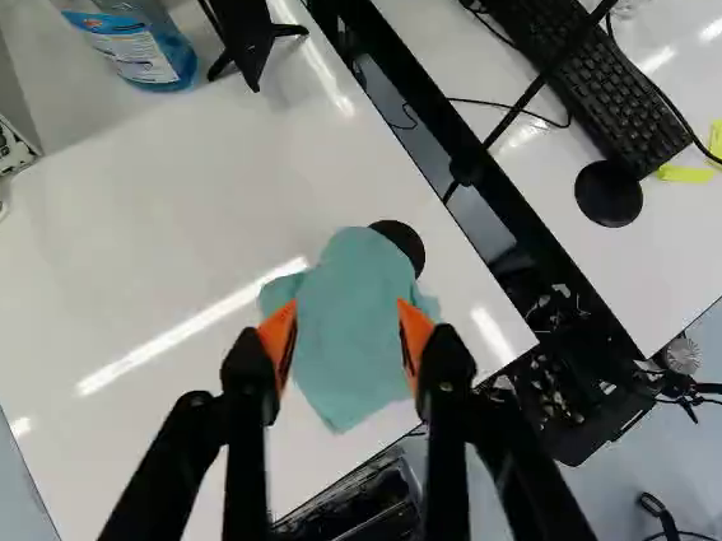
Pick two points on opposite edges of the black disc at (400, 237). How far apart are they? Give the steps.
Real span ~ 7.6 cm
Opposite edges: (383, 220), (424, 263)
Span in pixels = sqrt((424 - 383)**2 + (263 - 220)**2) = 59 px
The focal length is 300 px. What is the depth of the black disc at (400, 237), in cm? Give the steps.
Depth = focal length * real span / span in pixels = 300 * 7.6 / 59 = 38.6 cm
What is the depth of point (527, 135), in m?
0.407
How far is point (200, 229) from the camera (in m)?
0.390
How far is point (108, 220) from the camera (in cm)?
39.0
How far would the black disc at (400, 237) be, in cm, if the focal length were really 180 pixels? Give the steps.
Depth = focal length * real span / span in pixels = 180 * 7.6 / 59 = 23.2 cm
